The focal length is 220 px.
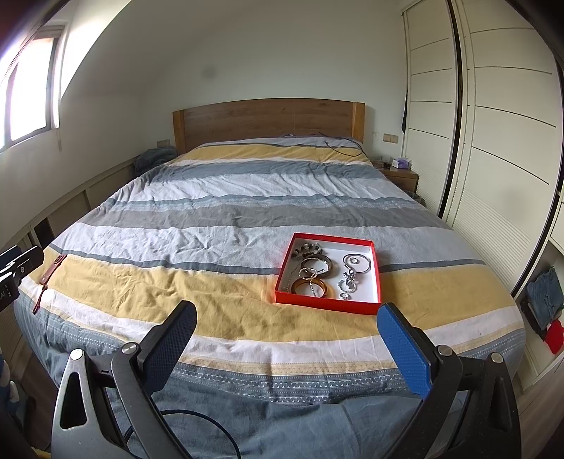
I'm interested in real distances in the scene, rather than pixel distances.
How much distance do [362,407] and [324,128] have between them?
2.05 metres

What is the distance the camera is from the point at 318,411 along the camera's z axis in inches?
9.34

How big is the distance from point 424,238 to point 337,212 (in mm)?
312

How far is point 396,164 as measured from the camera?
1.81m

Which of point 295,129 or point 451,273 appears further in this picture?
point 295,129

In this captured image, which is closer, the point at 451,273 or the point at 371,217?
the point at 451,273

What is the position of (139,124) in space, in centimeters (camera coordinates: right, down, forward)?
(-159.5, -125.6, 169.9)

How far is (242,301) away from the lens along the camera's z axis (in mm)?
407

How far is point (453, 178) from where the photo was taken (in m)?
1.23

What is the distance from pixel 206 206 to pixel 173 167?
36.98 inches

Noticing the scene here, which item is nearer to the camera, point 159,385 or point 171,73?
point 159,385

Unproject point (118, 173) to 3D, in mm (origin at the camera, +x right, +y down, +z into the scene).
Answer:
(-1622, -650, 1557)

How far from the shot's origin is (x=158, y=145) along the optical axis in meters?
1.90

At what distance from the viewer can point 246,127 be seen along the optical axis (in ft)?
5.95

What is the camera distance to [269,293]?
0.44 meters

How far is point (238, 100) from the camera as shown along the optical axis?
169.8 cm

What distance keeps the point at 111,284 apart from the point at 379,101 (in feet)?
7.86
